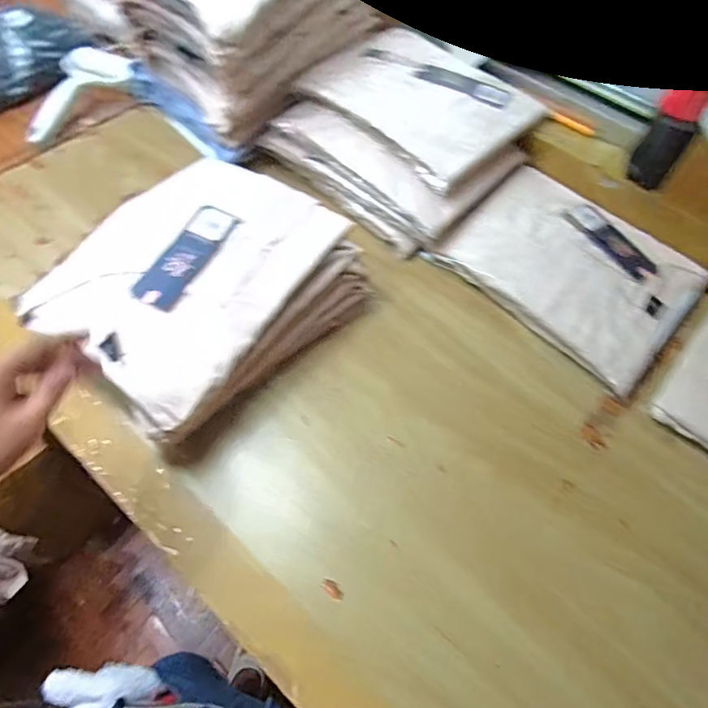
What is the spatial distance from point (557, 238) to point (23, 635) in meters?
1.396

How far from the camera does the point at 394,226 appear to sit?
0.568 metres

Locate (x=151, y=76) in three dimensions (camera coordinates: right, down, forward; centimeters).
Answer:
(-28.4, -38.9, 68.1)

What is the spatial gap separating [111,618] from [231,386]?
1022 mm

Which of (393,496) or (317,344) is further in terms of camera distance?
(317,344)

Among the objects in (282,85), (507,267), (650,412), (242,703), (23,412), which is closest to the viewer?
(23,412)

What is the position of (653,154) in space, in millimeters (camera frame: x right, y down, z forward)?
(328, -218, 531)

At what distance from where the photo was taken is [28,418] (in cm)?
29.5

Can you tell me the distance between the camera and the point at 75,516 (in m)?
1.239

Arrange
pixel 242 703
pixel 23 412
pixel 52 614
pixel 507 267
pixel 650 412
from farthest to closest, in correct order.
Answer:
pixel 52 614 > pixel 507 267 > pixel 650 412 > pixel 242 703 > pixel 23 412

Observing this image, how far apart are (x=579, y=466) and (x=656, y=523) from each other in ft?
0.261

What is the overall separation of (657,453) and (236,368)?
407 mm

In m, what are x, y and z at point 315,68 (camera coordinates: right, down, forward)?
(-0.049, -0.365, 0.621)

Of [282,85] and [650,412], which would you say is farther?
[282,85]

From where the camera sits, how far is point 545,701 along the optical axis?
0.372m

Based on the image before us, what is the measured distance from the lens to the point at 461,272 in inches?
22.01

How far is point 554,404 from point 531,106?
0.380 m

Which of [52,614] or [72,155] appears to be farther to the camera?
[52,614]

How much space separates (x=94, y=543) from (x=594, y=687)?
1.205 meters

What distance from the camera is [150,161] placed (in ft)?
2.198

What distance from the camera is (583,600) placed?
416 millimetres

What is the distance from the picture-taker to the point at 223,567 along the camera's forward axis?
0.404 metres

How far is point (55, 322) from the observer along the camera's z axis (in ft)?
1.463
